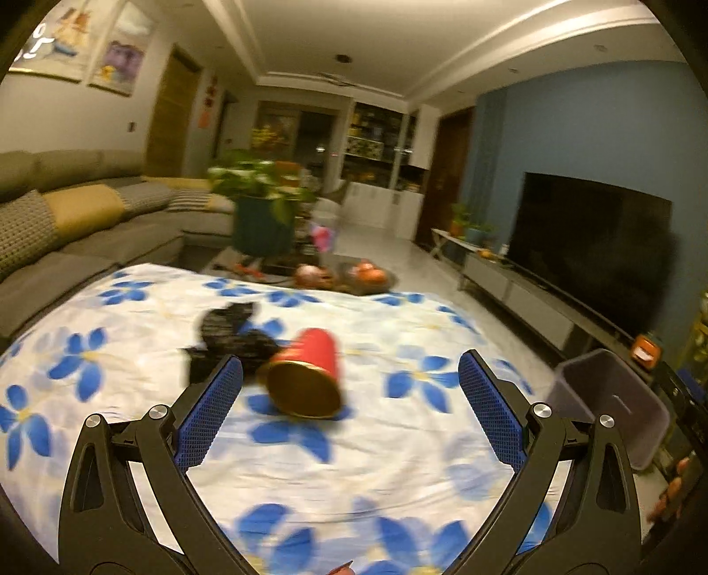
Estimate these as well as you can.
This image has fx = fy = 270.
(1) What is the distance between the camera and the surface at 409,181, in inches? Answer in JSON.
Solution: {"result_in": 178.2}
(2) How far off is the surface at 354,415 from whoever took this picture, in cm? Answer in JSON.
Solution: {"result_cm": 23.6}
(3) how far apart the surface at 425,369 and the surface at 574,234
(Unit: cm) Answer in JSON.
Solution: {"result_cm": 188.1}
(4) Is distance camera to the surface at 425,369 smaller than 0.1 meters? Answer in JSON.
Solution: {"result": false}
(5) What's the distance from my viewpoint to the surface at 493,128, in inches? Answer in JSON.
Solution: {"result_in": 97.7}
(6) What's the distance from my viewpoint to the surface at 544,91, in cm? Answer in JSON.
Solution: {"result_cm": 159.4}
